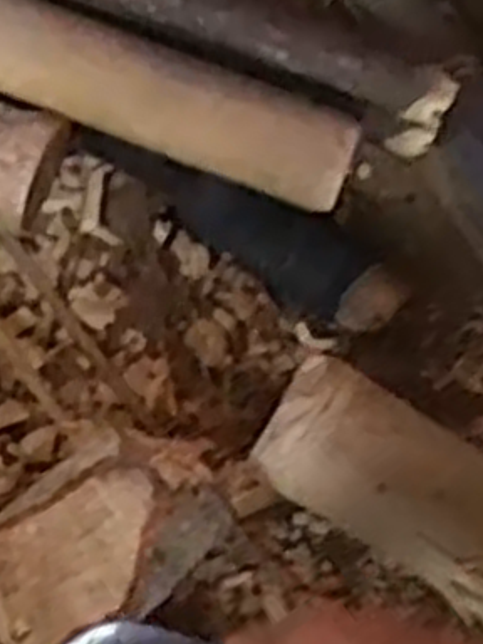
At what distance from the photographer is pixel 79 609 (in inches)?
20.61

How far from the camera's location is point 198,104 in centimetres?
60.3

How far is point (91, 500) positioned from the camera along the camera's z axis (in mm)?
543

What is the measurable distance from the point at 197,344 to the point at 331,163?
0.389 feet

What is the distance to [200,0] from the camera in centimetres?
62.5

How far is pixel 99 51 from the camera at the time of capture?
0.605 meters

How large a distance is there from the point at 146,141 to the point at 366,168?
0.471 feet

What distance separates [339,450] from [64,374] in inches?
5.84

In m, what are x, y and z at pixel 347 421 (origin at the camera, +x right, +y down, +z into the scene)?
(0.047, 0.044, 0.569)

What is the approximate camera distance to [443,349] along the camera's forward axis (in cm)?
66.6

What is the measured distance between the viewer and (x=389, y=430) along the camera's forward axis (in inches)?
22.49

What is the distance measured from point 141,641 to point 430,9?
1.320ft

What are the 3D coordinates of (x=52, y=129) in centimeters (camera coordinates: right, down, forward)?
(-9.5, -9.7, 61.7)

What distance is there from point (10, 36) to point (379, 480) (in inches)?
11.03

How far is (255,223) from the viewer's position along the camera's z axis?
652mm

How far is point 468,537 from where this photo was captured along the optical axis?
56.1 cm

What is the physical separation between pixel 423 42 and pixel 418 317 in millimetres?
151

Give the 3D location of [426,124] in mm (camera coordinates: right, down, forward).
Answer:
(93, -99, 627)
